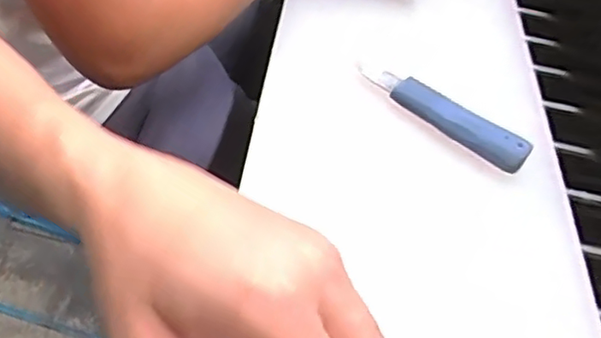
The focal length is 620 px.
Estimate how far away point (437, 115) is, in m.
0.496
